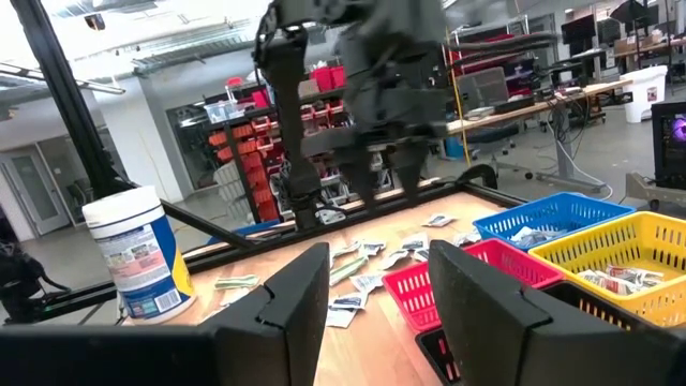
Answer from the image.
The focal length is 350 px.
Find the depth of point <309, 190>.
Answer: 0.730 metres.
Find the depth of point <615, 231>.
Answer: 0.385 metres.
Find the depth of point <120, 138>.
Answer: 4.933 metres.
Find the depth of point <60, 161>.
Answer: 4.978 metres.
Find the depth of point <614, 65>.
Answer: 5.141 metres.
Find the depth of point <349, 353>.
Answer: 0.377 metres.
